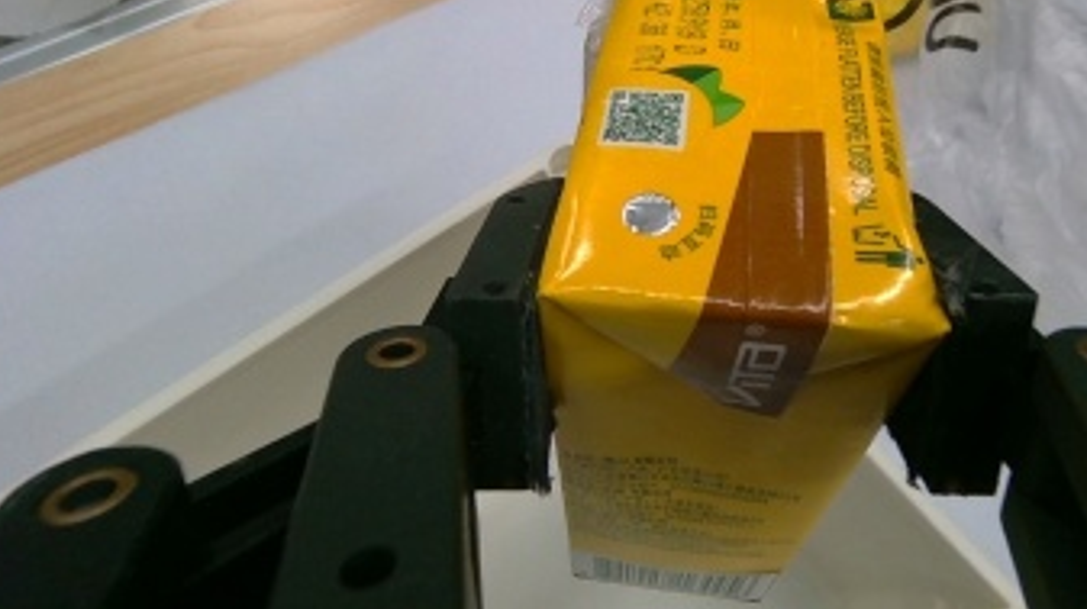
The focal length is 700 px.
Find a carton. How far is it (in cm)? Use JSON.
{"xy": [727, 307], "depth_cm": 7.3}
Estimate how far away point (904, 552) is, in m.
0.20
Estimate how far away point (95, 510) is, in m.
0.06
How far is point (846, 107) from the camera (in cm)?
8.9
